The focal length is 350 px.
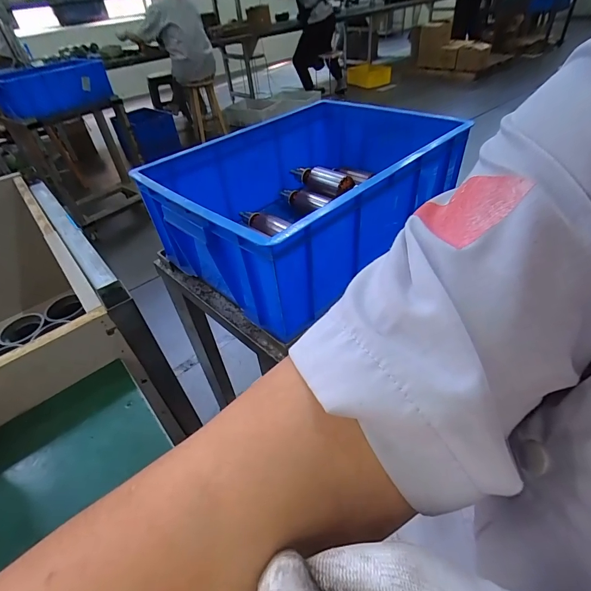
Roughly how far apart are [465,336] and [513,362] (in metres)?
0.02

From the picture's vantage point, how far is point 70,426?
363mm

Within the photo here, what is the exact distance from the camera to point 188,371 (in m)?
1.33

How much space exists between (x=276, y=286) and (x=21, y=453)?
30.5 centimetres

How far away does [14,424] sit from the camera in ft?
1.20

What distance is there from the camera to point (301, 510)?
0.351 ft

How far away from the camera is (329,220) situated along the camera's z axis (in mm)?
426

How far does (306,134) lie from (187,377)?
0.95 m

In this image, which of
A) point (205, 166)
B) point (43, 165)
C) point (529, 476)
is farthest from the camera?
point (43, 165)

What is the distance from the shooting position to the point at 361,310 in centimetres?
13.4

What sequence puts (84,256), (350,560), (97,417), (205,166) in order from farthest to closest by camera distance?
(205,166)
(84,256)
(97,417)
(350,560)

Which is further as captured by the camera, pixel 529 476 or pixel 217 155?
pixel 217 155

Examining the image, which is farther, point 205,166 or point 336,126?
point 336,126

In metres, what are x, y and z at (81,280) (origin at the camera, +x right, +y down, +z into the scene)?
(-0.271, -0.019, 0.444)

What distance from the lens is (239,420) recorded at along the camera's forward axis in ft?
0.38

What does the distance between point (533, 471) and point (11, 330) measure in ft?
2.71

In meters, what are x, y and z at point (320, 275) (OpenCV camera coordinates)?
(0.034, -0.027, 0.482)

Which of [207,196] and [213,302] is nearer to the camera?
[213,302]

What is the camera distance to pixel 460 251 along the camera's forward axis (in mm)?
134

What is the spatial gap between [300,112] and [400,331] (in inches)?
30.04

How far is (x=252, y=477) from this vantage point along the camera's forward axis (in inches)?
4.11

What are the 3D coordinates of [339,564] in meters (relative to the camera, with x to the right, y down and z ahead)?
(0.012, 0.074, 0.097)

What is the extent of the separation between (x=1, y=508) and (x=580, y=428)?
42.8 cm
